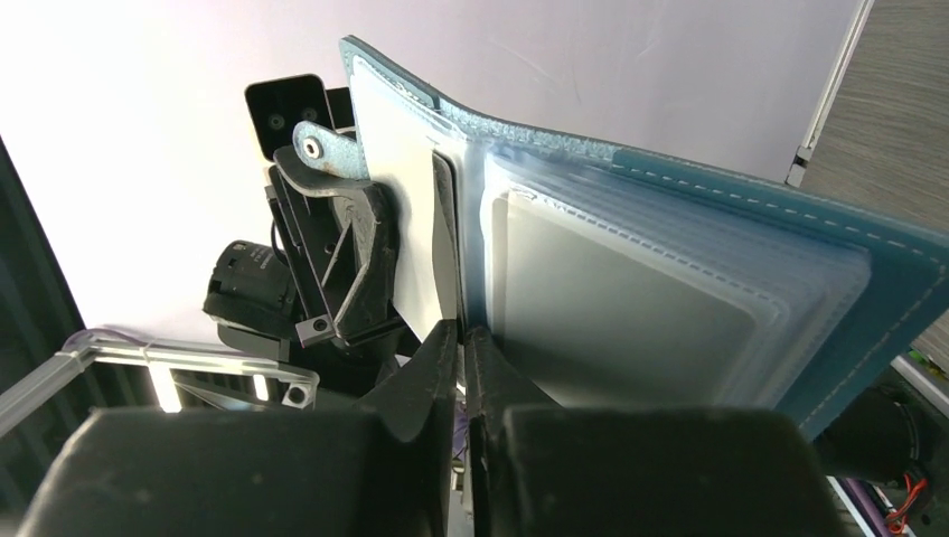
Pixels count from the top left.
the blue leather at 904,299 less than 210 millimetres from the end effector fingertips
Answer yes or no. Yes
